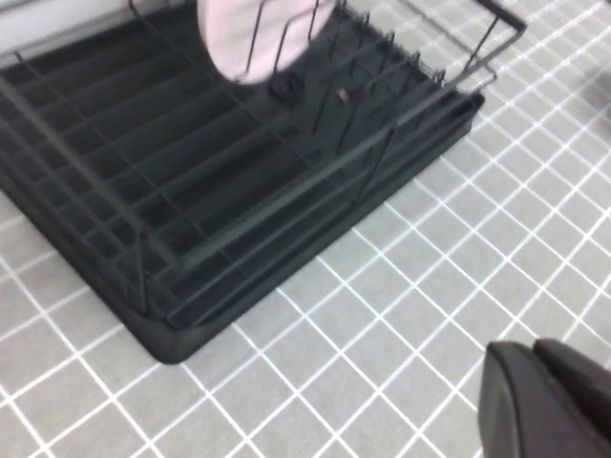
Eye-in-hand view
<question>Give me the depth of point <377, 237>.</question>
<answer>0.500 m</answer>
<question>From the camera, how far is the plate near <257, 33>?</question>
<answer>0.522 m</answer>
<question>Identify the one closer to the camera: point <225, 114> or point <153, 344>.</question>
<answer>point <153, 344></answer>
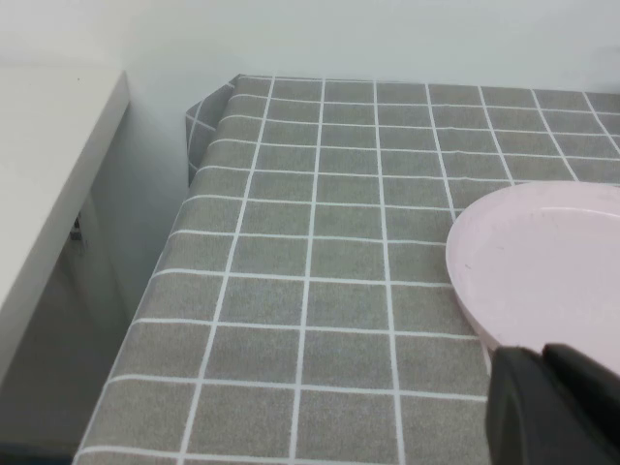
<question>Give me the depth of the white counter near <48, 165>.</question>
<answer>0.448 m</answer>
<question>From the camera, how far is the plate near <547, 266>?</question>
<answer>0.361 m</answer>
<question>Identify the one closer to the camera: point <351, 28> or point <563, 226>.</question>
<answer>point <563, 226></answer>
